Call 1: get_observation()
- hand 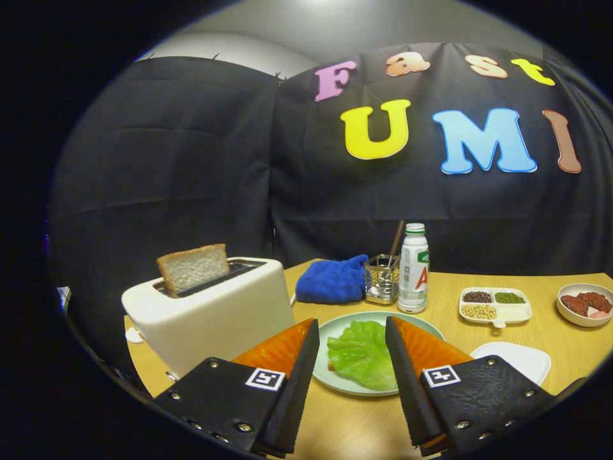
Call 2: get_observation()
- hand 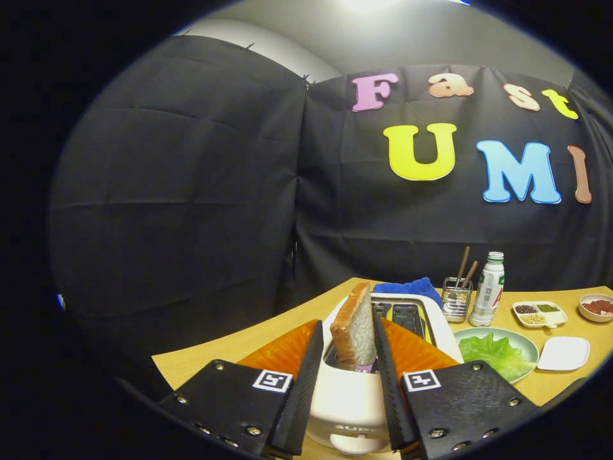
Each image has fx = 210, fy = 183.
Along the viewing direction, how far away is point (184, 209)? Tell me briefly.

Measured from the camera, point (184, 209) is 66 cm away.

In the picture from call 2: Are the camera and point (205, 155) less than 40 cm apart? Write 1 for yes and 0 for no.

0

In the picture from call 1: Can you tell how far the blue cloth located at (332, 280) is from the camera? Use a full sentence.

The estimated depth of the blue cloth located at (332, 280) from the camera is 47 cm.

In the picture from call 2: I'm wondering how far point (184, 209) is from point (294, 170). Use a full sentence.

Measured point to point, point (294, 170) and point (184, 209) are 62 cm apart.

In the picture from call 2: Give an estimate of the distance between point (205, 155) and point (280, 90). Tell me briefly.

The 3D distance between point (205, 155) and point (280, 90) comes to 61 cm.

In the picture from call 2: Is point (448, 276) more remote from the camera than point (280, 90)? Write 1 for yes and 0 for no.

0

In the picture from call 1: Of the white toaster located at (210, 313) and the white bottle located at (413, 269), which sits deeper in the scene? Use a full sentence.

Of the white toaster located at (210, 313) and the white bottle located at (413, 269), the more remote from the camera is the white bottle.

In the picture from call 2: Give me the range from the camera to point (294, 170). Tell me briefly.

Point (294, 170) has a depth from the camera of 106 cm.

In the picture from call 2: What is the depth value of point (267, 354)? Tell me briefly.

Point (267, 354) is at a depth of 9 cm.

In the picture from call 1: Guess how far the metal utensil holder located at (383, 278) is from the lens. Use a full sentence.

The metal utensil holder located at (383, 278) is at a depth of 42 cm.

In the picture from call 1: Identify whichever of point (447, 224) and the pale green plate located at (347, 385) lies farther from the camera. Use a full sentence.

For point (447, 224) versus the pale green plate located at (347, 385), the deeper object is point (447, 224).

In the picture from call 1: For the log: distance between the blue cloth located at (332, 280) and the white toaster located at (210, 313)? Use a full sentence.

Going straight from the blue cloth located at (332, 280) to the white toaster located at (210, 313) covers 34 cm.

